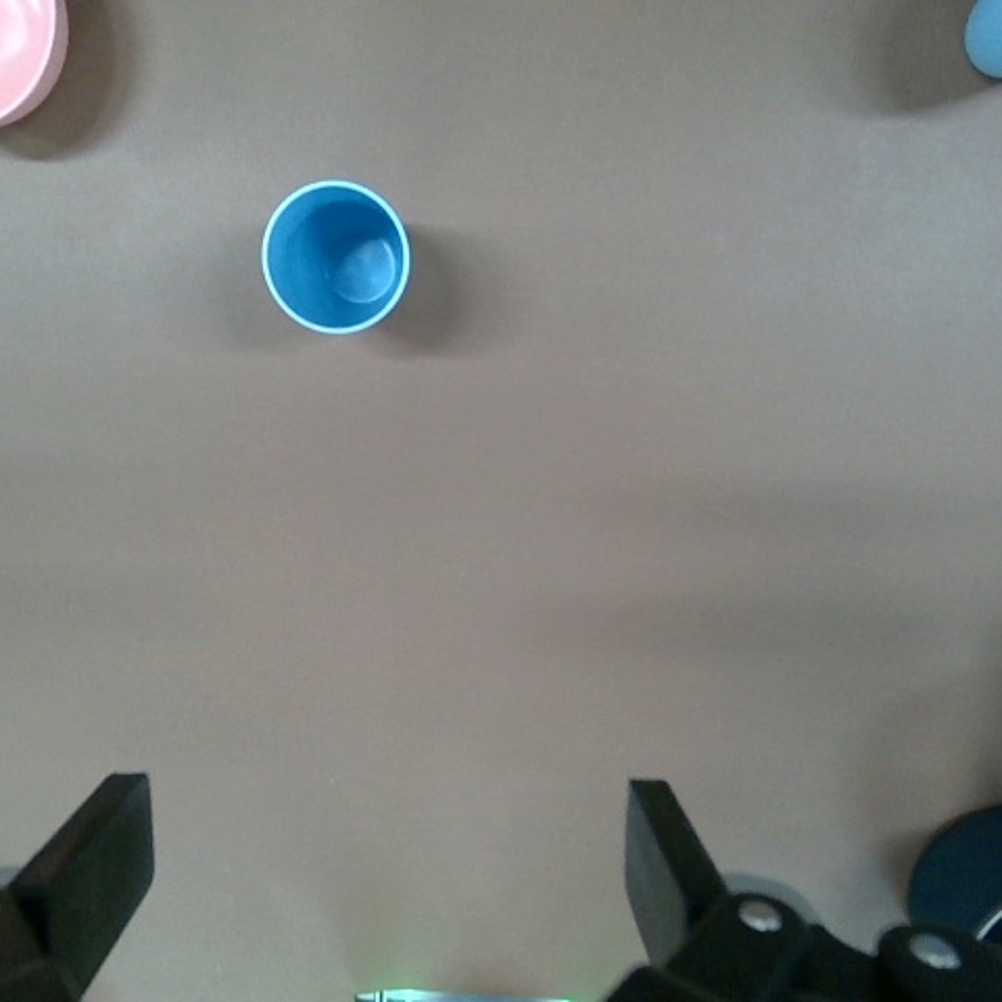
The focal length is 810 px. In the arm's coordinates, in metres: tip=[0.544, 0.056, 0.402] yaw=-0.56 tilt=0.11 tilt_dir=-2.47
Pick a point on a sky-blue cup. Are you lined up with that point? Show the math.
Sky-blue cup: pixel (335, 241)
Spot straight below the gripper: (450, 461)
Offset right in the picture ≈ -0.072 m
Offset up in the picture ≈ 0.146 m
Picture right, in the arm's axes = (cos(yaw), sin(yaw)) = (cos(-0.56), sin(-0.56)) = (0.847, -0.531)
Picture up, in the arm's axes = (-sin(yaw), cos(yaw)) = (0.531, 0.847)
Move = offset right * picture right + offset up * picture up = -0.072 * (0.847, -0.531) + 0.146 * (0.531, 0.847) = (0.017, 0.162) m
Goal = tip + move = (0.544, 0.056) + (0.017, 0.162) = (0.561, 0.218) m
Distance to move = sqrt(0.017^2 + 0.162^2) = 0.163 m
Lined up (within 0.02 m)? 0.163 >= 0.02, so no
